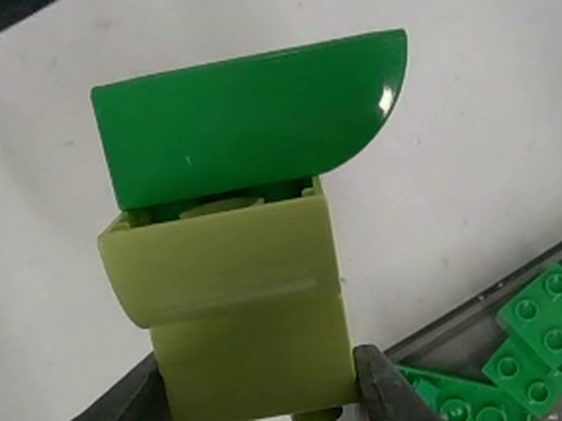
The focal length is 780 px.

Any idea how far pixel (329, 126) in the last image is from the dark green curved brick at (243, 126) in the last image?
1.3 centimetres
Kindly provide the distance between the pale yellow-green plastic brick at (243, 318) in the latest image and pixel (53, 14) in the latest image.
34.3 centimetres
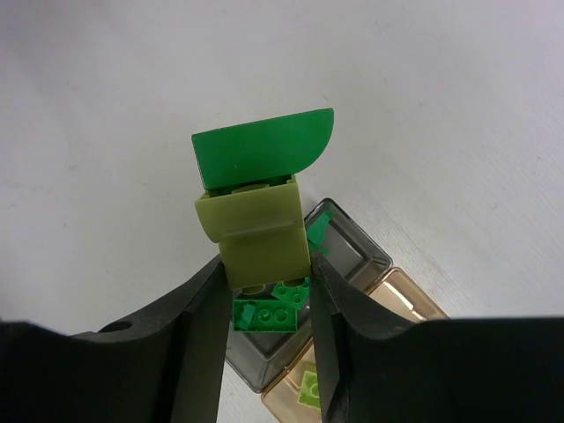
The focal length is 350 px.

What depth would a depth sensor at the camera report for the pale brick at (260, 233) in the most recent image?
12.0 centimetres
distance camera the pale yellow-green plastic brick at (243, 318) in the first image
12.5 centimetres
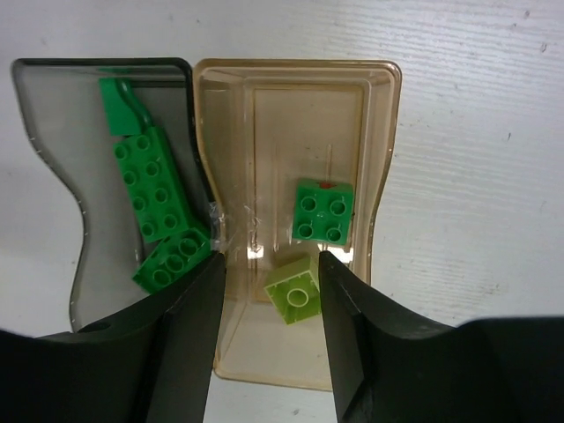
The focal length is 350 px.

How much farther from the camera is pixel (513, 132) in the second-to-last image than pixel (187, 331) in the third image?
25.7 centimetres
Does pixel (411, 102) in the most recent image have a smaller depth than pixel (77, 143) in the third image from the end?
yes
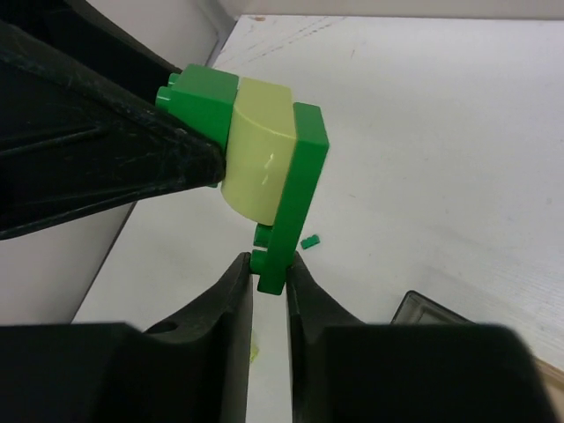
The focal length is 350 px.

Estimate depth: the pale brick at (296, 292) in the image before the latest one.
21.4 centimetres
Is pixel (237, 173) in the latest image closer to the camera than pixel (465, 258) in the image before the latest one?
yes
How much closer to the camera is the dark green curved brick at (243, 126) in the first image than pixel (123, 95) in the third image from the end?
26.5 centimetres
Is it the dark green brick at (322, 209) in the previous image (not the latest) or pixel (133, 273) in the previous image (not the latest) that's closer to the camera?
the dark green brick at (322, 209) in the previous image (not the latest)
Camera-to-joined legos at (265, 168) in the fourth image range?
10.4 centimetres
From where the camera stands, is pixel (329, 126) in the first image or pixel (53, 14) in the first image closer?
pixel (329, 126) in the first image
